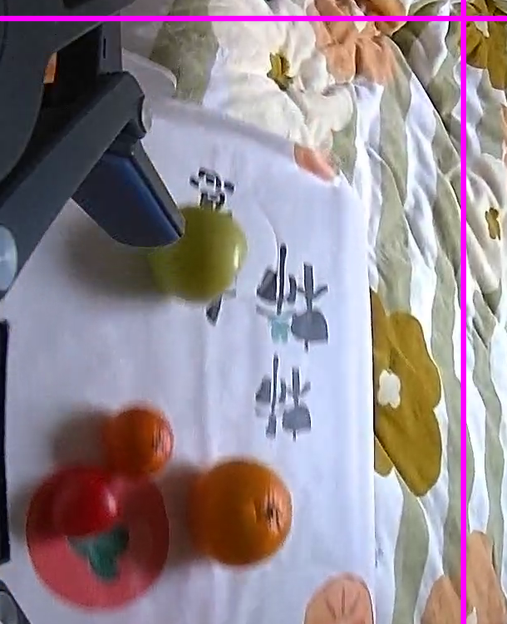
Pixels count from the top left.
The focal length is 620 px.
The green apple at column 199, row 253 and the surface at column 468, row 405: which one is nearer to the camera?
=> the green apple at column 199, row 253
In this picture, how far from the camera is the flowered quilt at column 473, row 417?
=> 953 mm
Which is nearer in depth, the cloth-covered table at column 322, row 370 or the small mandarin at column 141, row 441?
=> the small mandarin
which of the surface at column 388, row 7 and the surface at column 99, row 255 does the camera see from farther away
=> the surface at column 388, row 7
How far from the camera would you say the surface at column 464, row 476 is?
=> 880 mm
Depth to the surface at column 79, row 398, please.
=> 308 mm
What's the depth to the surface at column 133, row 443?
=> 296 mm
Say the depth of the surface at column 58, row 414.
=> 297 mm
